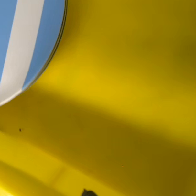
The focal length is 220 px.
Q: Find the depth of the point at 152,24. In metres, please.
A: Around 0.23 metres.
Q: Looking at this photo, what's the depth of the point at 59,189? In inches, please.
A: Around 7 inches.
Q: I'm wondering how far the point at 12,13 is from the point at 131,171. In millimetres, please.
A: Around 179 millimetres.
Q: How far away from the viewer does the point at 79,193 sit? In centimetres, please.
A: Around 19 centimetres.
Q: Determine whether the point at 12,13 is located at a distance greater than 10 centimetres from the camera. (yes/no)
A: Yes.
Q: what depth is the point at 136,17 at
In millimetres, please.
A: Around 230 millimetres.
